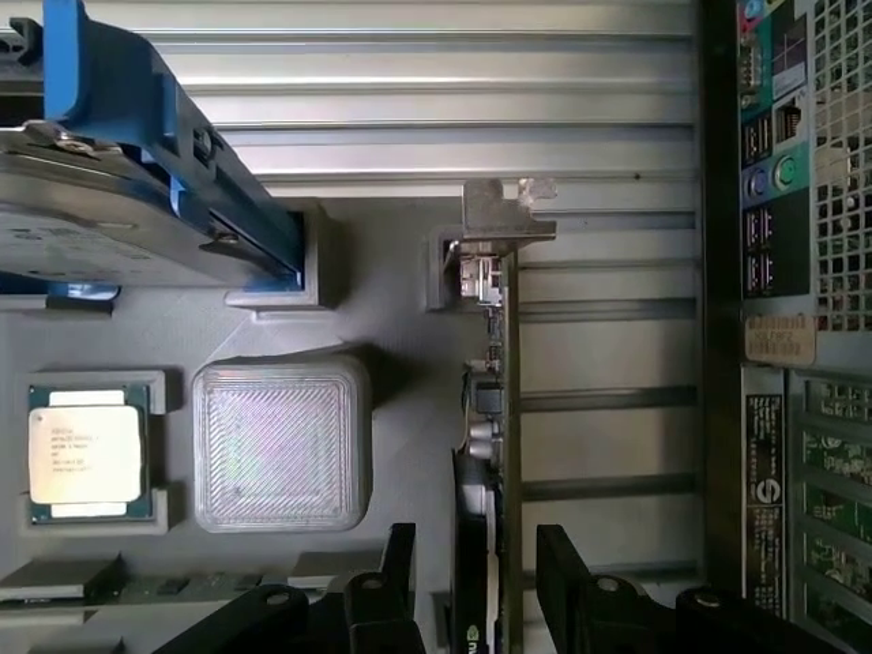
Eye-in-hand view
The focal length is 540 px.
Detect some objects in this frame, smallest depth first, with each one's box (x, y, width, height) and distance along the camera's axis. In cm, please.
clear plastic box: [193, 352, 179, 181]; 8.6 cm
CPU processor chip: [29, 406, 114, 99]; 20.6 cm
gray fixture plate: [0, 200, 486, 454]; 23.1 cm

